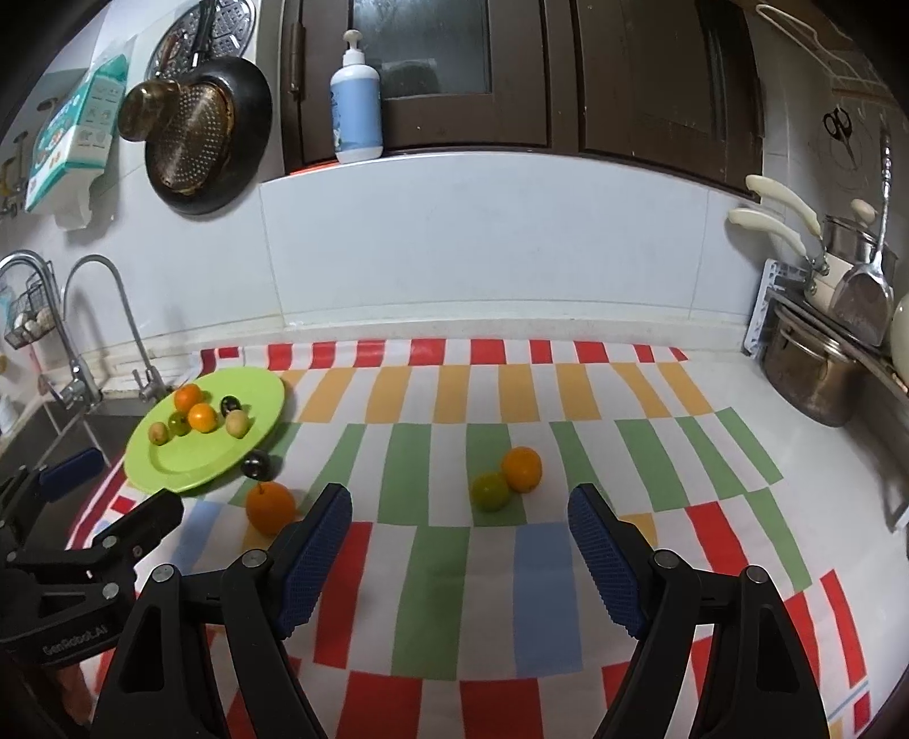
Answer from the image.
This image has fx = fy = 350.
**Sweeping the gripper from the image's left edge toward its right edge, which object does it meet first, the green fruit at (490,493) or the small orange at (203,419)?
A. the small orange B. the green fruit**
A.

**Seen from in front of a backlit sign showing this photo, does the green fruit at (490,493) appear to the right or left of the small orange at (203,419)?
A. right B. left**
A.

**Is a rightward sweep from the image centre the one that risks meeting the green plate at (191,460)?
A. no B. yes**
A.

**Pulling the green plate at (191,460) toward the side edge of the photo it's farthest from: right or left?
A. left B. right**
B.

